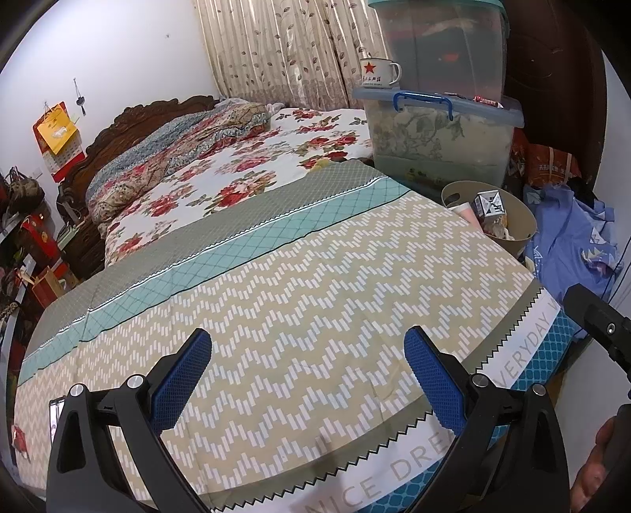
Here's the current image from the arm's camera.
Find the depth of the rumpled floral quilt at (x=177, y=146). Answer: 140.0 cm
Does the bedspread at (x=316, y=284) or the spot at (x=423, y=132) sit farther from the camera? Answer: the spot at (x=423, y=132)
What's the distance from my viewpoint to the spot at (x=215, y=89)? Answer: 188.6 cm
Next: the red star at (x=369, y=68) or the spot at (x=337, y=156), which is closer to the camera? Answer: the red star at (x=369, y=68)
